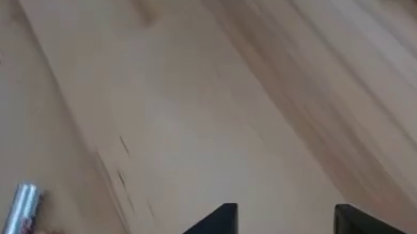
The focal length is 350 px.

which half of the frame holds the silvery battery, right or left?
left

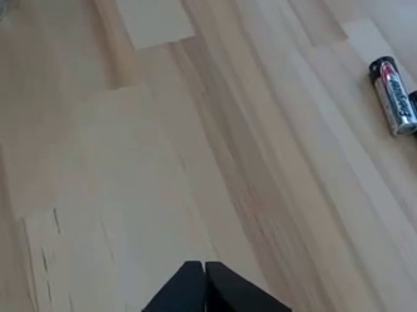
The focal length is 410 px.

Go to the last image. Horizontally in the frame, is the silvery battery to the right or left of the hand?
right

